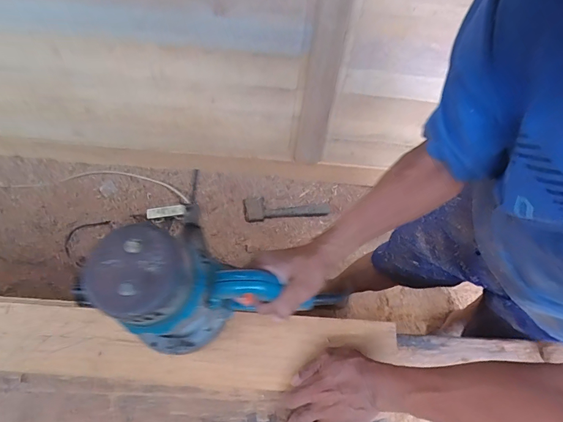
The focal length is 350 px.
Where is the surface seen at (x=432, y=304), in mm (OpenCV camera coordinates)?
(523, 324, 1213)

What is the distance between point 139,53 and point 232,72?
0.886ft

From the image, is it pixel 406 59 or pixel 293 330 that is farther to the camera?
pixel 406 59

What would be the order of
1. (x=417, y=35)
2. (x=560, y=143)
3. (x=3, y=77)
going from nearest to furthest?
(x=560, y=143) < (x=417, y=35) < (x=3, y=77)

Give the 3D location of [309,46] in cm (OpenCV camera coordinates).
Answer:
(8.3, -47.9, 102.0)

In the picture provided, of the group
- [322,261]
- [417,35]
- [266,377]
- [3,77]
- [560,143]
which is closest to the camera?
[560,143]

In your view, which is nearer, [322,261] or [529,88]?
[529,88]

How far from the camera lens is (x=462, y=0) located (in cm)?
89.7

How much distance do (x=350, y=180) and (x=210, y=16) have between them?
2.516 feet

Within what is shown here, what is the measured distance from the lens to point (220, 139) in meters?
1.30

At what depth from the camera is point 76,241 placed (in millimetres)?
1238

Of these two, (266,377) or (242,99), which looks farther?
(242,99)

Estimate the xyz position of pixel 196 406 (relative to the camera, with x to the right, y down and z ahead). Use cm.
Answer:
(-12.4, 28.4, 51.0)

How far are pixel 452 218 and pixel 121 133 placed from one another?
3.623ft

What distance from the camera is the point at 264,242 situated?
1311 millimetres

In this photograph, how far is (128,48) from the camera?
1013 mm

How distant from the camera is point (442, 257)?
2.137 ft

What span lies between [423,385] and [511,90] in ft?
1.02

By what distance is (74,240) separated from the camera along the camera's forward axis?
4.061 feet

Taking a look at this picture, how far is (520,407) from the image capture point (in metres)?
0.30

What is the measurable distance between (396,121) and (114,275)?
108.0 centimetres

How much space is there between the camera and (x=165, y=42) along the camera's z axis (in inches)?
40.95

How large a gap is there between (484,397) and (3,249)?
4.834ft
